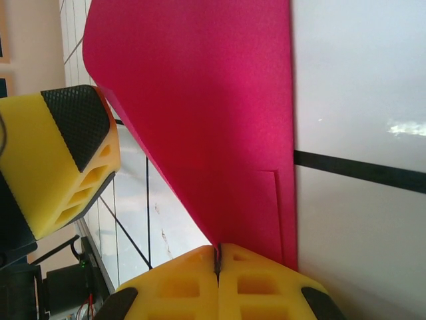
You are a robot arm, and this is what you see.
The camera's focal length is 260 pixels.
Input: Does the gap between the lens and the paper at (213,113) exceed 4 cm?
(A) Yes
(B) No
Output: A
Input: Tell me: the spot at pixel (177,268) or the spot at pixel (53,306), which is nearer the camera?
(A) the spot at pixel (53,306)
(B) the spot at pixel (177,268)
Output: B
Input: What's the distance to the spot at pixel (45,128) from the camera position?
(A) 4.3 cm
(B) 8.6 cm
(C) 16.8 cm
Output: B
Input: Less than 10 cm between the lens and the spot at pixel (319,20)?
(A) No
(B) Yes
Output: B
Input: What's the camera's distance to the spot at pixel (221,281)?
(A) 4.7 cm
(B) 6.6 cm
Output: B
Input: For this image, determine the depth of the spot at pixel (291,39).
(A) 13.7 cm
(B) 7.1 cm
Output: B
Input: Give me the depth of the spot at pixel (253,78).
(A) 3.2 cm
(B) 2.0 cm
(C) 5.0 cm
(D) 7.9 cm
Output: D
